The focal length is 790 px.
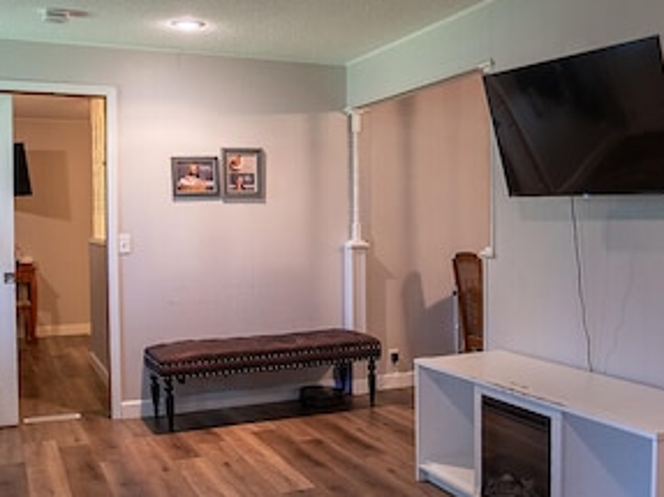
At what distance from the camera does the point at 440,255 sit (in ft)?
20.2

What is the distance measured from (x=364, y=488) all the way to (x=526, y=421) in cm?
104

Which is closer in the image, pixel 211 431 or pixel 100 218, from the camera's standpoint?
pixel 211 431

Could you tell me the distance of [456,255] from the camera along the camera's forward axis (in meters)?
6.05

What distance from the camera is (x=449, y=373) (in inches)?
139

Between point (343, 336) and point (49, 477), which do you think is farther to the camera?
point (343, 336)

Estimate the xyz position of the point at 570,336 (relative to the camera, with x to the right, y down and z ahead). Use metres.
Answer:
(1.10, 0.40, 3.54)

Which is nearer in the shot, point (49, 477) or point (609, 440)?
point (609, 440)

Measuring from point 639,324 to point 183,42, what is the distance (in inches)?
132

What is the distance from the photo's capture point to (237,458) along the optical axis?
432cm

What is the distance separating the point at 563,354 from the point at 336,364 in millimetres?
2087

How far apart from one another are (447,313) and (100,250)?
2684 millimetres

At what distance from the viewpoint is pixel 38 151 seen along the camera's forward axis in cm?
873

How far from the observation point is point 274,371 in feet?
17.5

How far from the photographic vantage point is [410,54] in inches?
189

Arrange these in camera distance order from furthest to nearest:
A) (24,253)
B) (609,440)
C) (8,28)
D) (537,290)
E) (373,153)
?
(24,253), (373,153), (8,28), (537,290), (609,440)

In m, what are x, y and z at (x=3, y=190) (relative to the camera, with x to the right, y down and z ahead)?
(-2.03, -0.36, 5.03)

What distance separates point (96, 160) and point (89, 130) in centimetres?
259

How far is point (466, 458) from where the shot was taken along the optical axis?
382cm

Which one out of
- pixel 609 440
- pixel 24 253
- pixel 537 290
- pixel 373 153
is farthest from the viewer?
pixel 24 253

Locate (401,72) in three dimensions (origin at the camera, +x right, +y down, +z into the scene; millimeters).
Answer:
(442, -1099, 4917)

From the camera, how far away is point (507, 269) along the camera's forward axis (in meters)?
3.94

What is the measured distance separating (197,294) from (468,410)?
2.28 m
